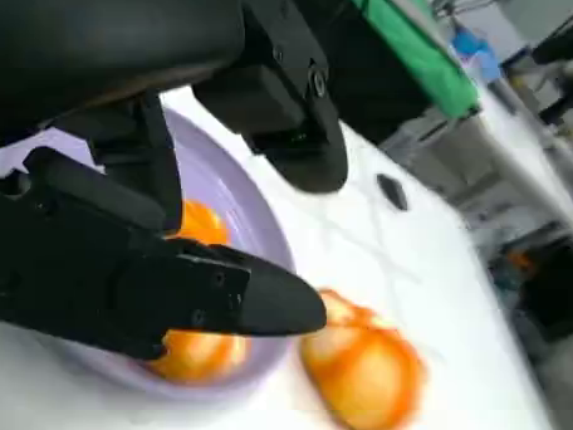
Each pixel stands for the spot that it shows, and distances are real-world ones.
- Distance from the point at <426, 8> to the point at <209, 360>? A rough figure will do.
- roughly 1.04 meters
- From where this photo was taken, how far away is the point at <426, 8>? A rough figure will do.
- roughly 1.08 meters
- Which of the point at <309, 367> and the point at <463, 108> is at the front, depth-wise?
- the point at <309, 367>
